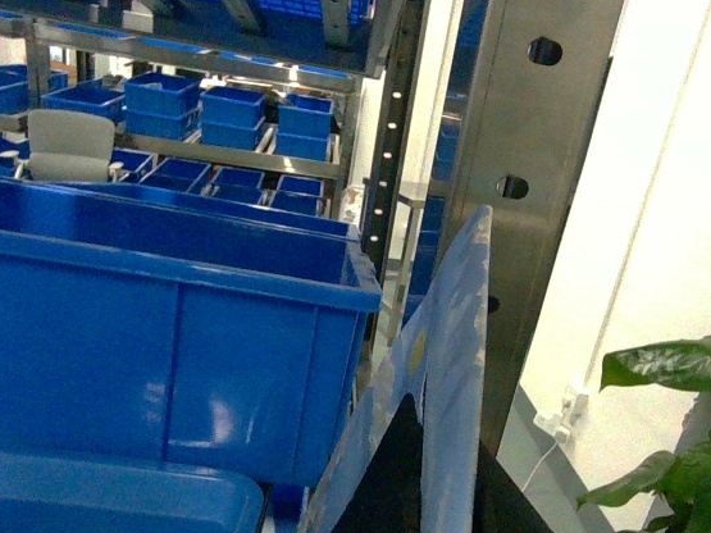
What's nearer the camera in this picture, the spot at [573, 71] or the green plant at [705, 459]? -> the spot at [573, 71]
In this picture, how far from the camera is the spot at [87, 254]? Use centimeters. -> roughly 35.7 cm
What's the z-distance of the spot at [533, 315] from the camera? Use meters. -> roughly 0.226 m
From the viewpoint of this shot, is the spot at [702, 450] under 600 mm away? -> no
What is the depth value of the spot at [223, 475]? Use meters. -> roughly 0.387 m
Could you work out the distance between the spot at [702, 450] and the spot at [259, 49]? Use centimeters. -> roughly 105.4 cm
